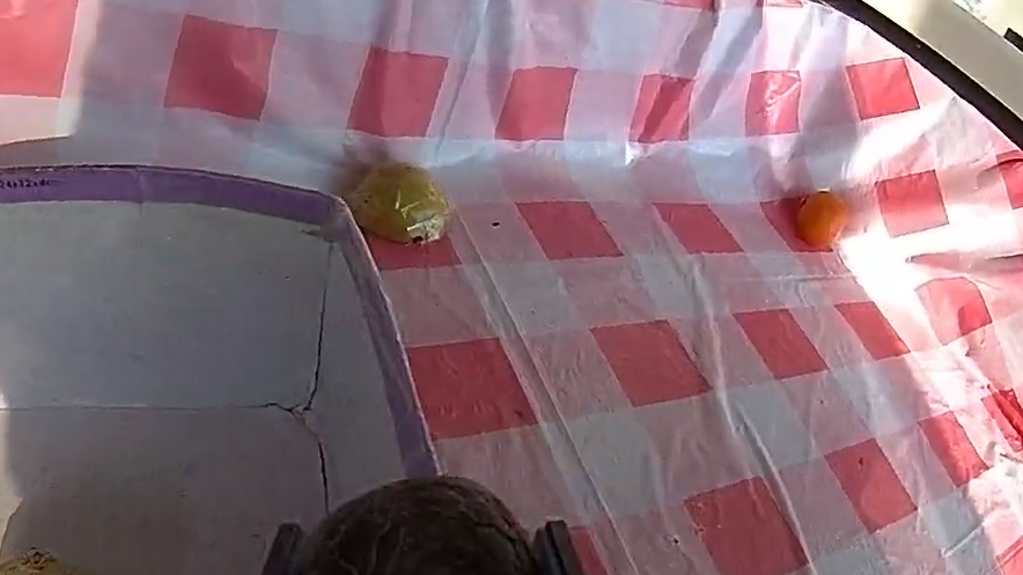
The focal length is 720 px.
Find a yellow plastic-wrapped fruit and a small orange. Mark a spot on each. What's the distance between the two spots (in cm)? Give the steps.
Yellow plastic-wrapped fruit: at (394, 201), depth ~ 39.3 cm
Small orange: at (824, 212), depth ~ 49.0 cm
Difference across the image ~ 33.2 cm
Depth difference = 49.0 - 39.3 = 9.7 cm
Straight-line distance = sqrt(difference across the image**2 + depth difference**2) = sqrt(33.2**2 + 9.7**2) = 34.6 cm
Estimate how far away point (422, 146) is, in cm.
44.0
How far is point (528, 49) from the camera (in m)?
0.42
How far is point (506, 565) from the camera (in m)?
0.10
